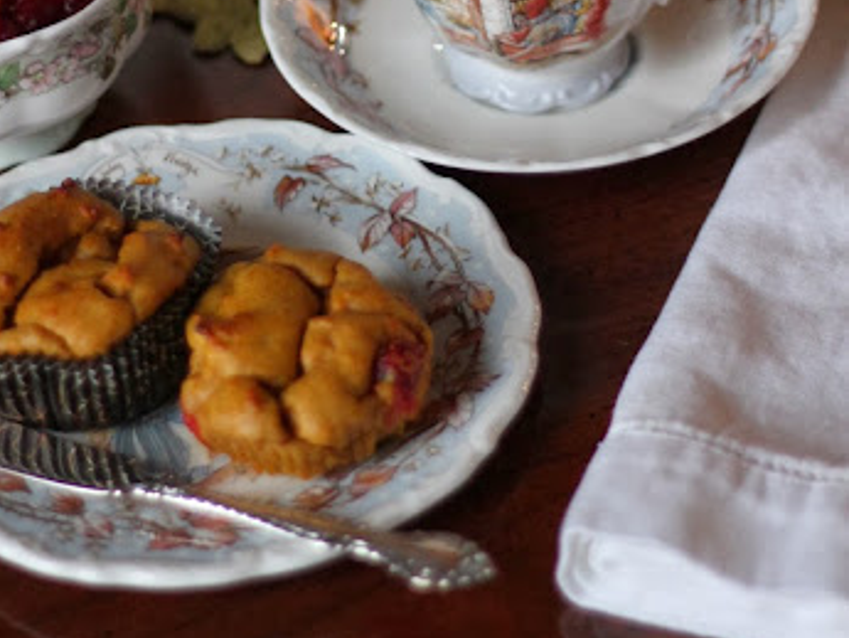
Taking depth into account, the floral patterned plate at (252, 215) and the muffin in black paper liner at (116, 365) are 7.3 cm apart.
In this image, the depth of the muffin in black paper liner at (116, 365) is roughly 64.9 cm.
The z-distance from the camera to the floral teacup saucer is 74.6 cm.
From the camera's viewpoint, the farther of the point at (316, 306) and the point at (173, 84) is the point at (173, 84).
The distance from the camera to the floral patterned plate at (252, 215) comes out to 70.9 cm.
